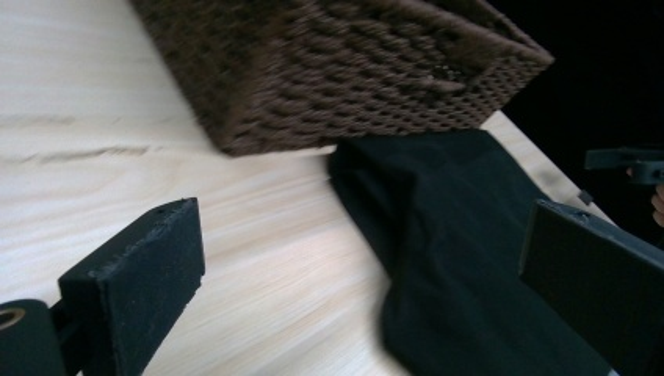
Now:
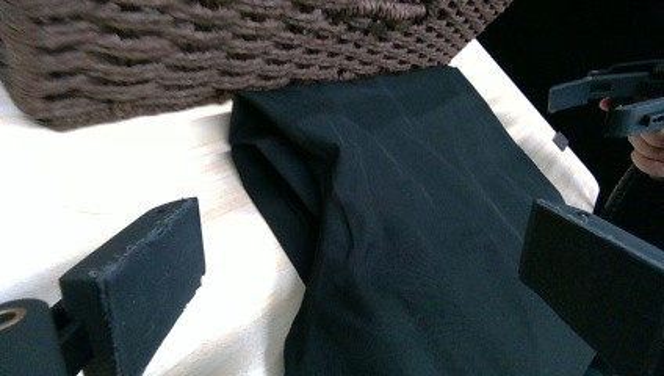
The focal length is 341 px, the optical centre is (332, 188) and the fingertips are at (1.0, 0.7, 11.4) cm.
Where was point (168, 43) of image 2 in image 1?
[306, 103]
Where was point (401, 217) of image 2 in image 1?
[459, 230]
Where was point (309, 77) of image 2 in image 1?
[378, 132]
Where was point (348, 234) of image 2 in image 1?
[425, 233]
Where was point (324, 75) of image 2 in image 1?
[388, 132]
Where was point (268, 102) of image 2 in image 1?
[362, 144]
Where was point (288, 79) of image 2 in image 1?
[365, 132]
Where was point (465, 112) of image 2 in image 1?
[498, 163]
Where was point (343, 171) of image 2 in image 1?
[418, 192]
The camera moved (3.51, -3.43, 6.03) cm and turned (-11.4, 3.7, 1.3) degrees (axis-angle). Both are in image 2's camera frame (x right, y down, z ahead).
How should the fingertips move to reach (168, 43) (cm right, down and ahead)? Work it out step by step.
In image 1: (306, 103)
Lens distortion: small
Without the rotation = (306, 103) rotated by (11.4, -3.7, -1.3) degrees = (278, 26)
Shift in x = 278 − 168 = 110 px
Pixels from centre = 278 − 332 = -54 px
Depth = (focal length × move right − pixels from centre × move ahead) ÷ shift = (341 × 3.51 − (-54) × 6.03) ÷ 110 = (1196.91 − (-325.62)) ÷ 110 = 1522.53 ÷ 110 = 13.8 cm
Right of the camera = (x − centre x) × depth ÷ focal length = (168 − 332) × 13.8 ÷ 341 = -6.6 cm
Down from the camera = (y − centre y) × depth ÷ focal length = (43 − 188) × 13.8 ÷ 341 = -5.9 cm
From the fingertips = (right, down, depth) − fingertips = (-6.6, -5.9, 13.8) − (1.0, 0.7, 11.4) = (-7.6, -6.6, 2.4) cm
Between the fingers? no
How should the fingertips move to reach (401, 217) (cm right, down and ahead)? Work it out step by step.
In image 1: (459, 230)
Lens distortion: small
Without the rotation = (459, 230) rotated by (11.4, -3.7, -1.3) degrees = (434, 159)
Shift in y = 159 − 217 = -58 px
Pixels from centre = 159 − 188 = -29 px
Depth = (focal length × move down − pixels from centre × move ahead) ÷ shift = (341 × (-3.43) − (-29) × 6.03) ÷ (-58) = (-1169.63 − (-174.87)) ÷ (-58) = -994.76 ÷ (-58) = 17.2 cm
Right of the camera = (x − centre x) × depth ÷ focal length = (401 − 332) × 17.2 ÷ 341 = 3.5 cm
Down from the camera = (y − centre y) × depth ÷ focal length = (217 − 188) × 17.2 ÷ 341 = 1.5 cm
From the fingertips = (right, down, depth) − fingertips = (3.5, 1.5, 17.2) − (1.0, 0.7, 11.4) = (2.5, 0.8, 5.8) cm
Between the fingers? no
